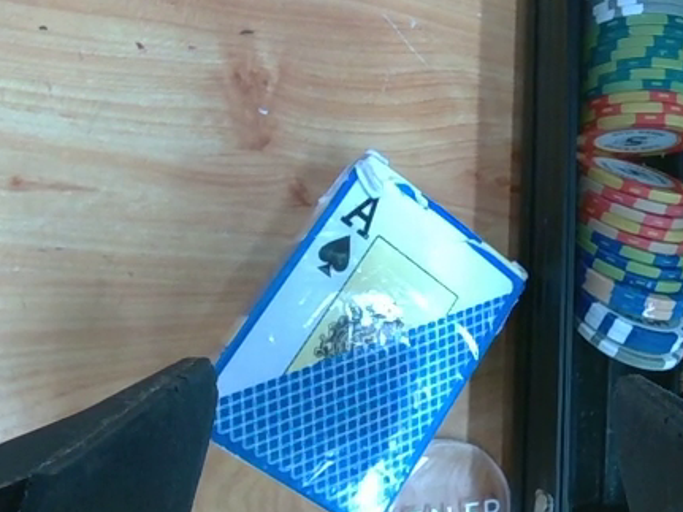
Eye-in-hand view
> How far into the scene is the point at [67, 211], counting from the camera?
7.7 inches
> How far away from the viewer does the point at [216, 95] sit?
8.3 inches
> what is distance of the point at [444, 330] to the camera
7.9 inches
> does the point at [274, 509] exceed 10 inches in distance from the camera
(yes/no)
no
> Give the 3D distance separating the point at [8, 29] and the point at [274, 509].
6.0 inches
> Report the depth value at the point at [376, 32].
8.9 inches
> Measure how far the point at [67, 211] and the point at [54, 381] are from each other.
1.8 inches
